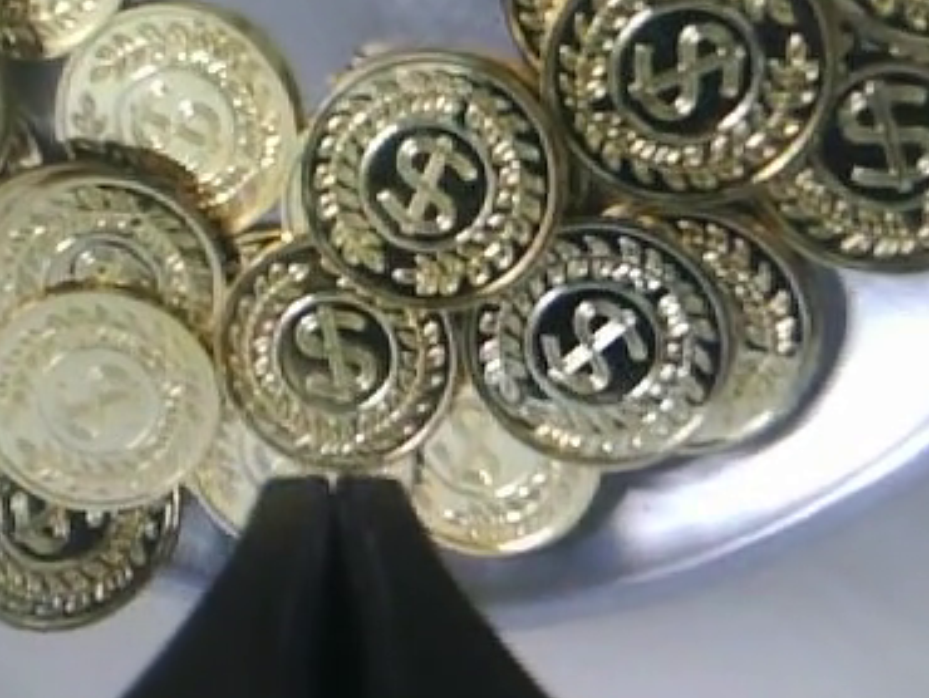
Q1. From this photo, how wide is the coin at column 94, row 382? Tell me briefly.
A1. Probably around 3.3 centimetres.

